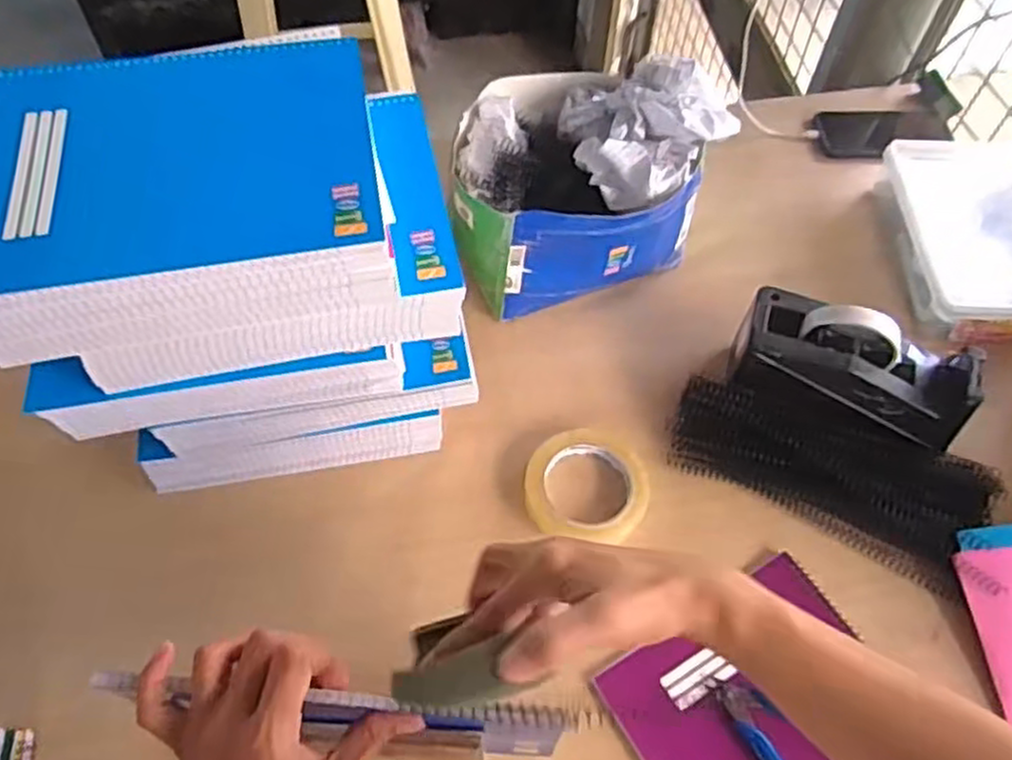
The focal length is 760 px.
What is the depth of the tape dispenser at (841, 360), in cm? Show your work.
Opposite edges: (742, 322), (974, 413)
Actual size ≈ 21.9 cm
Size in pixels = √((974 - 742)² + (413 - 322)²) = 249 px
Depth = focal length × actual size / size in pixels = 760 × 21.9 / 249 = 66.8 cm
